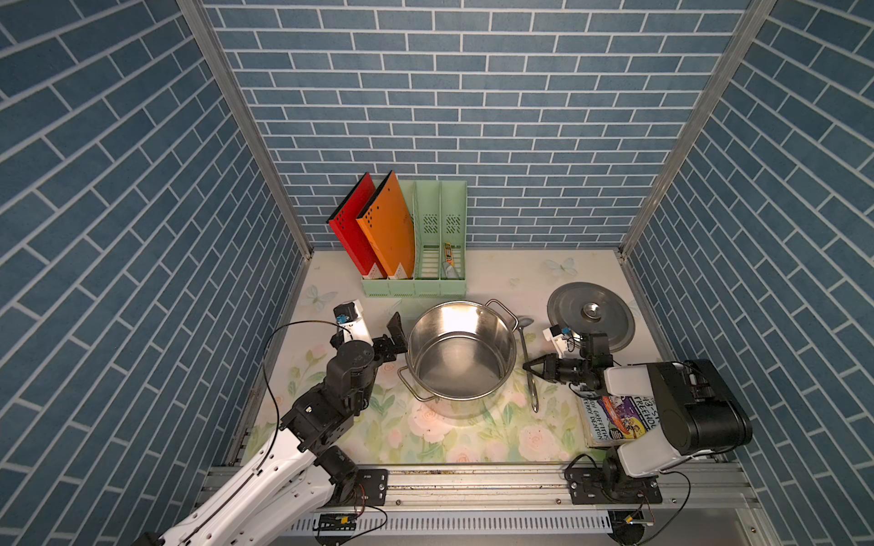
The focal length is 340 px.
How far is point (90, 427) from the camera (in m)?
0.515
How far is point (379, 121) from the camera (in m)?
0.907
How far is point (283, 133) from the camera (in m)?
0.932
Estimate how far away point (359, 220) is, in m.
0.876
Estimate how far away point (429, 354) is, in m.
0.952
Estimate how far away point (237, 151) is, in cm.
88.0
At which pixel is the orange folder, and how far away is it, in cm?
(387, 222), 90.9 cm
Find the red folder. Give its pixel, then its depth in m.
(344, 219), 0.906 m
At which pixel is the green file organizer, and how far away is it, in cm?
(440, 211), 112.5 cm
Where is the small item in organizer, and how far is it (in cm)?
(451, 270), 114.7 cm
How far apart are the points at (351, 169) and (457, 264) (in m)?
0.460
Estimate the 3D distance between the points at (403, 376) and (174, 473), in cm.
48.3
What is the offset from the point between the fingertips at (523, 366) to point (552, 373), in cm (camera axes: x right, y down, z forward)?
4.9, -0.7, -9.6
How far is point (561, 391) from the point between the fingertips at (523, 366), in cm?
12.1
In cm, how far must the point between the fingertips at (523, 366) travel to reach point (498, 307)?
18.5
